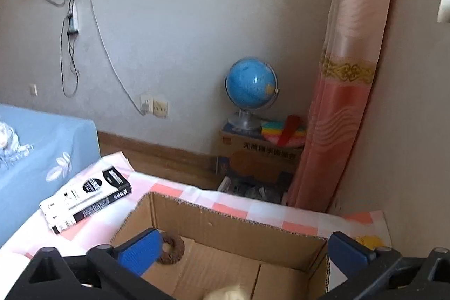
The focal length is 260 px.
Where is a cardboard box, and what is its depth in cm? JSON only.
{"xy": [247, 156], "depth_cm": 102.9}
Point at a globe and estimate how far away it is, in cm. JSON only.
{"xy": [251, 85], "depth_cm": 92.1}
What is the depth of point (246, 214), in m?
0.402
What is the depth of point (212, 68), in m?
1.117
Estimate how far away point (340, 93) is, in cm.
65.7
